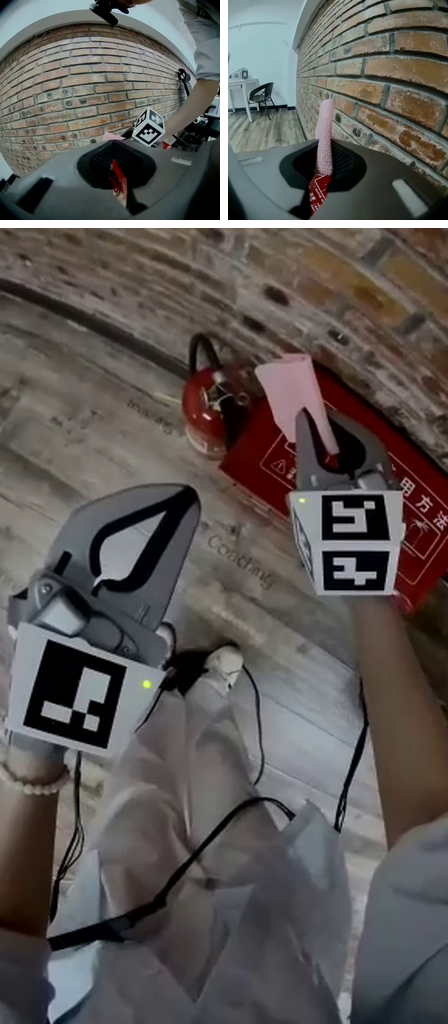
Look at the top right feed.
Camera-to-cloth at <325, 132> range? Answer: 9.8 cm
Compute the depth of pixel <295, 137> in camera coordinates. Answer: 81.5 cm
How far do you reckon the cloth at <325, 132> is from pixel <295, 137>? Answer: 96.6 cm
how much behind pixel <331, 84> is pixel <317, 88> Answer: 11.6 cm
depth from camera for pixel <270, 116> Answer: 103.5 cm
Depth reading at pixel <376, 139>? Answer: 15.8 cm
Compared with pixel <281, 52>, is pixel <368, 96> farther from the camera? Yes or no? Answer: no
what is distance between pixel <331, 84> and pixel <317, 88> Answer: 15.2 cm
